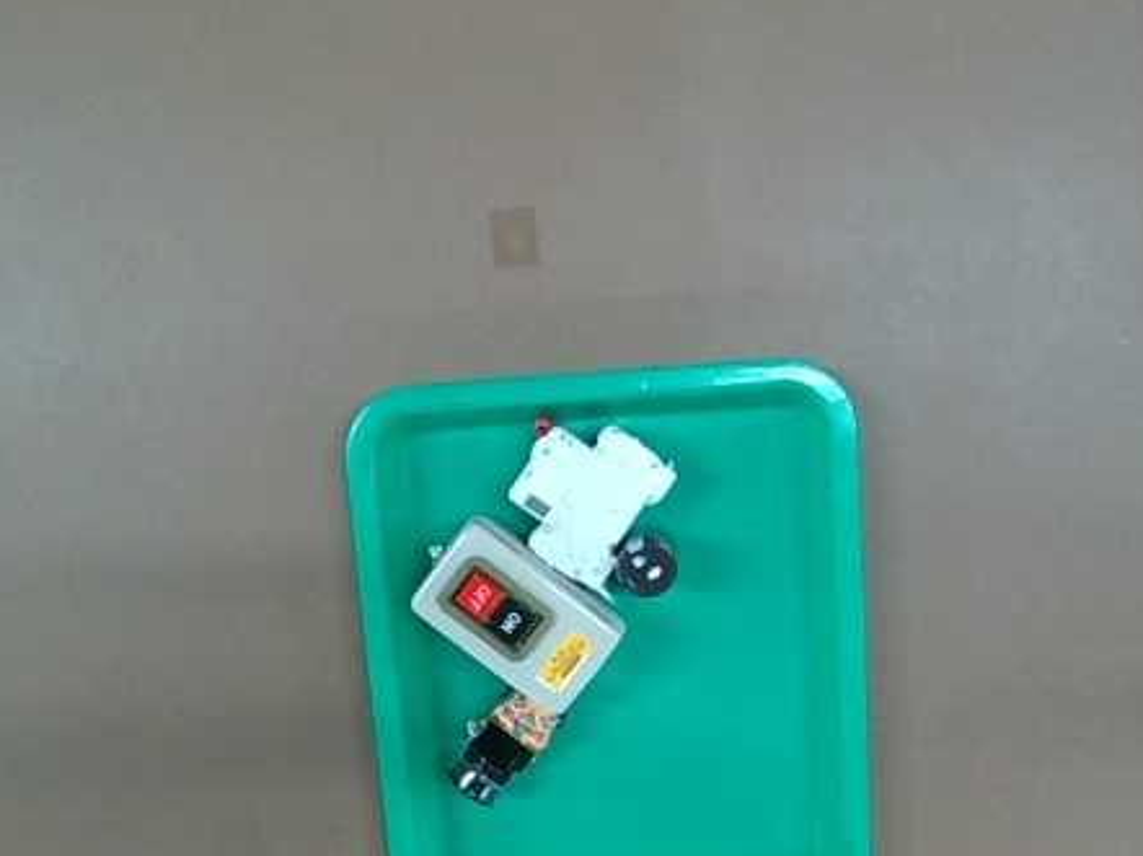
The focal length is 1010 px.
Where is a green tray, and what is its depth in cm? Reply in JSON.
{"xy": [691, 823], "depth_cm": 57.3}
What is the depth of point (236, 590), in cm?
55.7
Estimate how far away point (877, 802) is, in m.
0.573
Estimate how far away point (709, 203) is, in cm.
52.0
